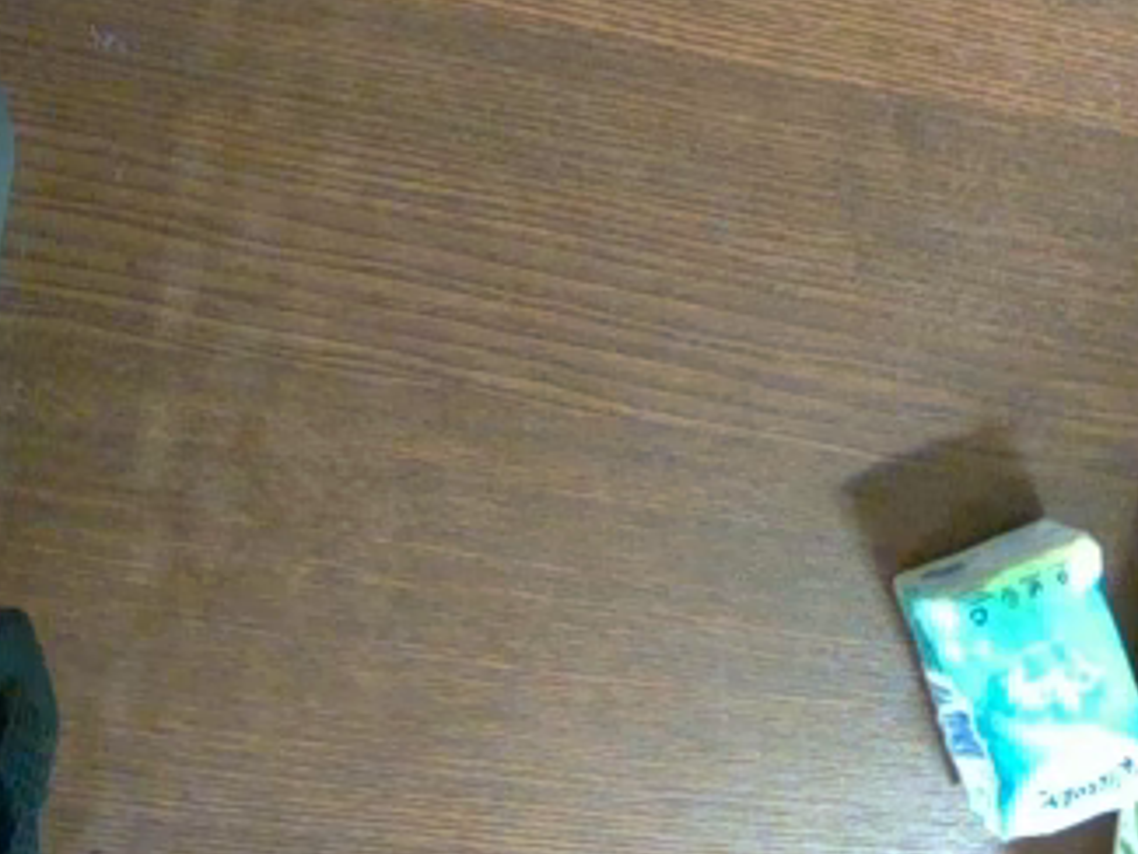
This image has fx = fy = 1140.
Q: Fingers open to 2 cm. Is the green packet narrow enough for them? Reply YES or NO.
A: NO
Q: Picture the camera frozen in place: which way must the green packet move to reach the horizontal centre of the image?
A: Left
